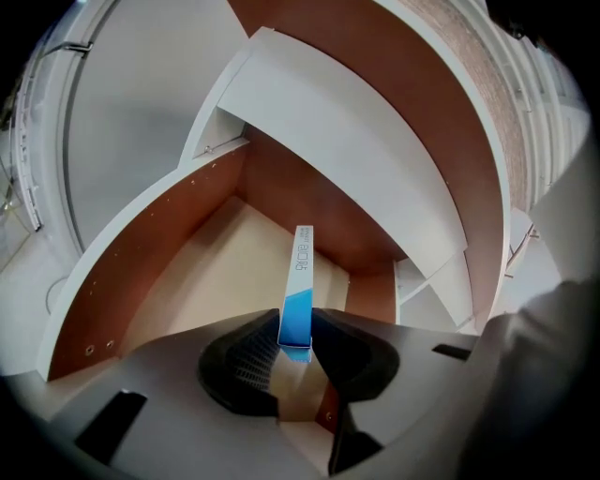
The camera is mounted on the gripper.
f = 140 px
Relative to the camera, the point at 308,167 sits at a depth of 0.16 m.
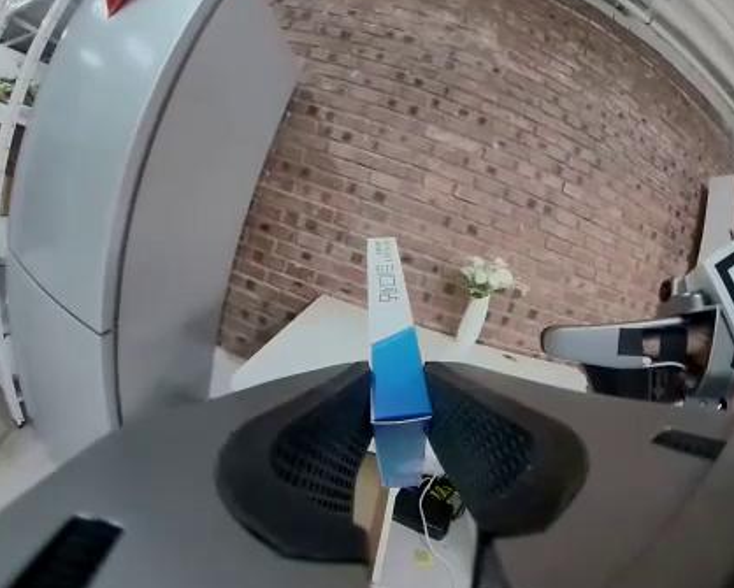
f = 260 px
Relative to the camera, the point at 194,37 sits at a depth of 0.32 m.
